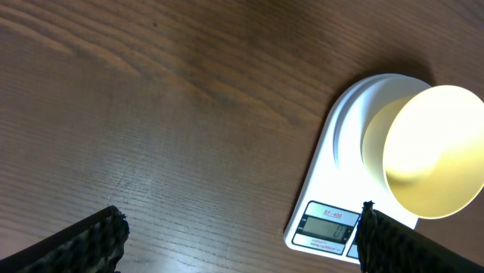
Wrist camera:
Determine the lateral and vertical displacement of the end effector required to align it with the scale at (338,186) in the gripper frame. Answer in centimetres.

10.3 cm to the right, then 9.4 cm down.

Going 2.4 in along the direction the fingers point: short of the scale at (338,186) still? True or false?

True.

